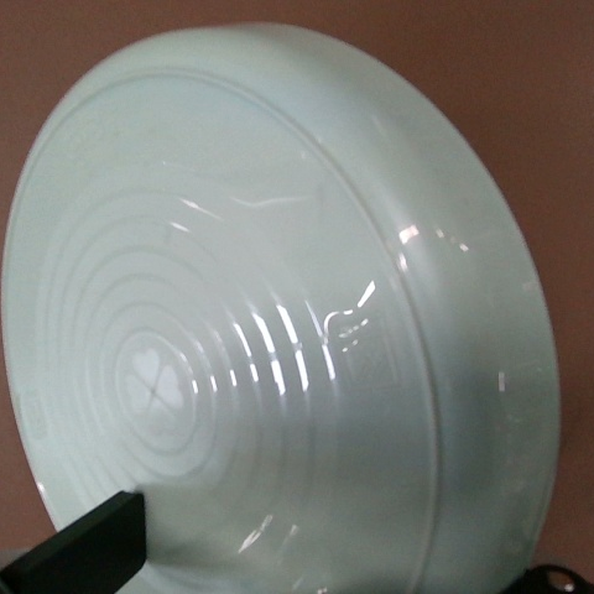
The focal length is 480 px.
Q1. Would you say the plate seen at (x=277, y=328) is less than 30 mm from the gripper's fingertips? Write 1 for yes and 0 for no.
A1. 0

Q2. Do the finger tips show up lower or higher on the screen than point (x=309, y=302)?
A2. lower

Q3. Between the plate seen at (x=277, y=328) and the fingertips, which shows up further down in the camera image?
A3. the fingertips

